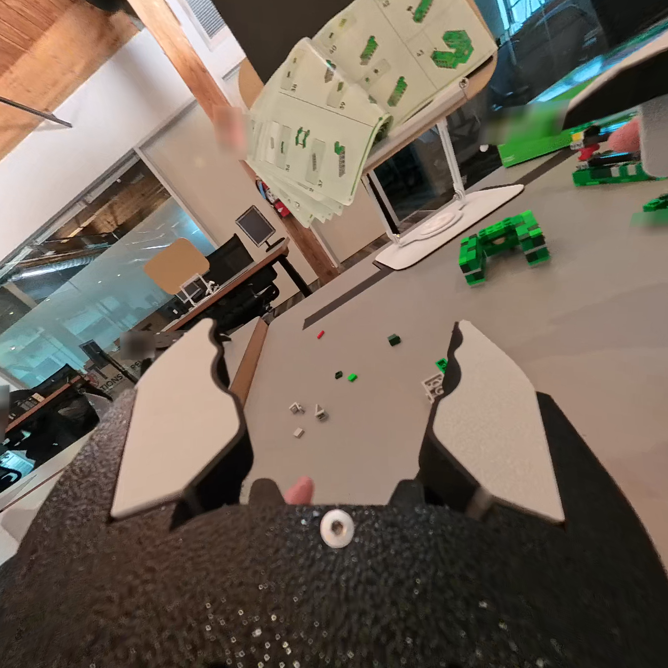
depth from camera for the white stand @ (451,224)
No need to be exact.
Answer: 0.46 metres
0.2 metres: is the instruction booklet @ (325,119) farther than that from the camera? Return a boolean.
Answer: True
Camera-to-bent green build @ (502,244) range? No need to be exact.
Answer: 0.30 metres
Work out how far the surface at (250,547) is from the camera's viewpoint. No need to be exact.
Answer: 0.05 metres
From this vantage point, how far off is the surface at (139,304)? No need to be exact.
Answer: 3.97 metres
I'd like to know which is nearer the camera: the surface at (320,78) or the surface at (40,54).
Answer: The surface at (320,78)
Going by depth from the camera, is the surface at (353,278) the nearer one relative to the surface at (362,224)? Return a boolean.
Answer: True
